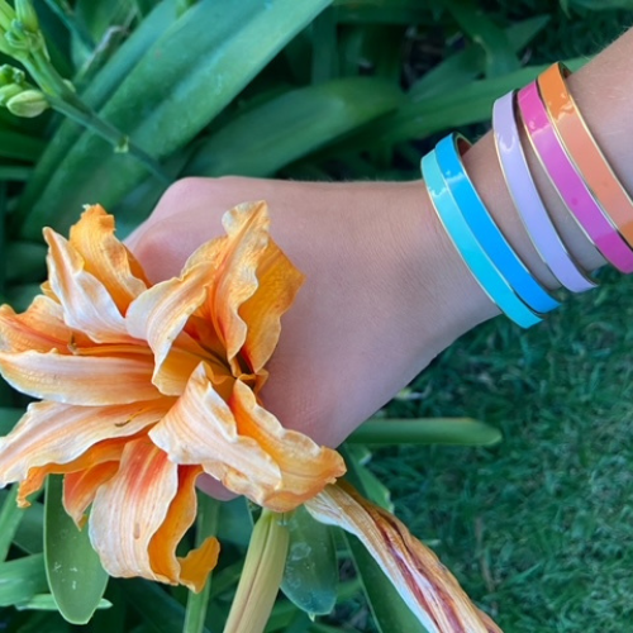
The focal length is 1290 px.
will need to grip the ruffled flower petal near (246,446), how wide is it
0.022 m
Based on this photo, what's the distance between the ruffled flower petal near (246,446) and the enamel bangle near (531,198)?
0.115 m
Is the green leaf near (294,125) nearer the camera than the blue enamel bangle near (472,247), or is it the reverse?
the blue enamel bangle
